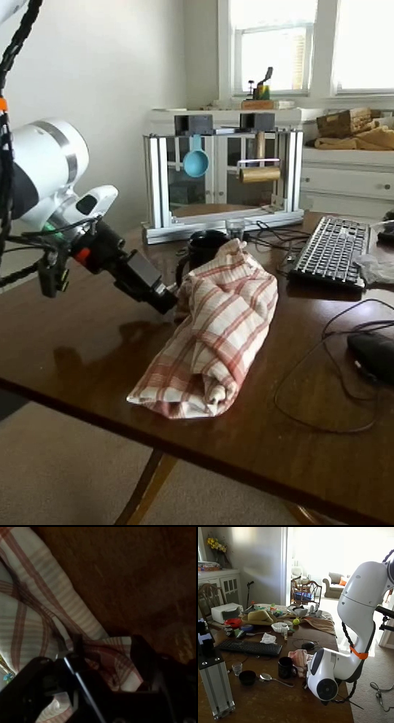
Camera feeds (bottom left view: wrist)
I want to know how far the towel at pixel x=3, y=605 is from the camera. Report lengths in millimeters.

Its depth is about 177 mm.

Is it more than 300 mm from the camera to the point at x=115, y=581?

no

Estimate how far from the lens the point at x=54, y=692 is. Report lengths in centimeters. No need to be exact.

The depth is 12 cm.

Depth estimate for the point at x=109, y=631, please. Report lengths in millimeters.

About 206 mm.

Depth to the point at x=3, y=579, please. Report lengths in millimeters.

It's roughly 195 mm from the lens.

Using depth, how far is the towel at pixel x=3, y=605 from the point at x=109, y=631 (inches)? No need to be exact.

About 4 in apart.

